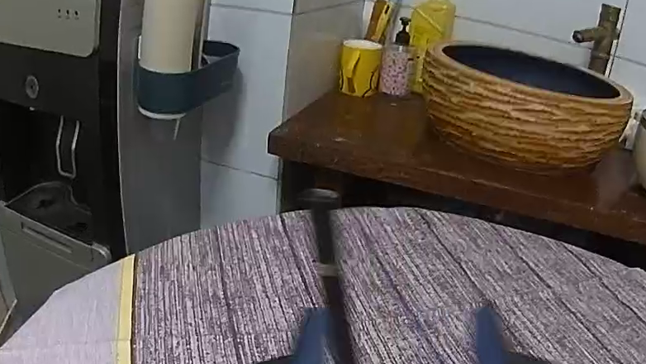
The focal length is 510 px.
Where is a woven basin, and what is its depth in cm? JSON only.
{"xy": [531, 112], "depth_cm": 71.4}
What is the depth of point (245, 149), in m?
0.883
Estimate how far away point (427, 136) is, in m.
0.867
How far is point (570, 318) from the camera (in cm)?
47.5
